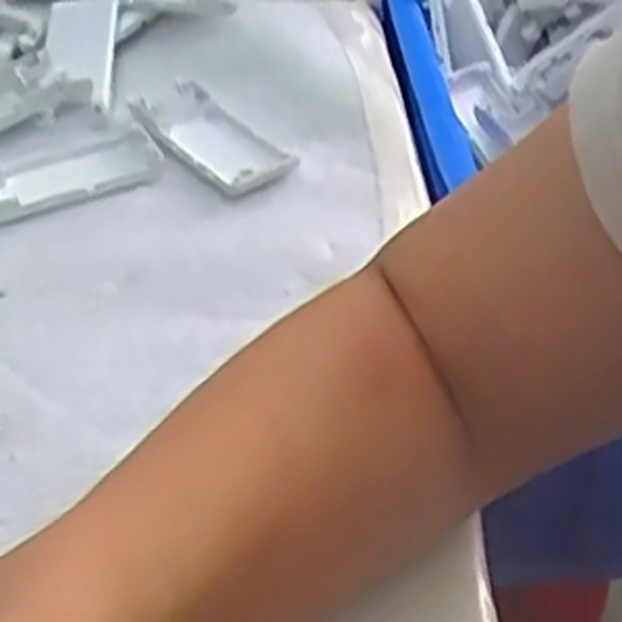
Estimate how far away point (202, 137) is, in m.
0.58
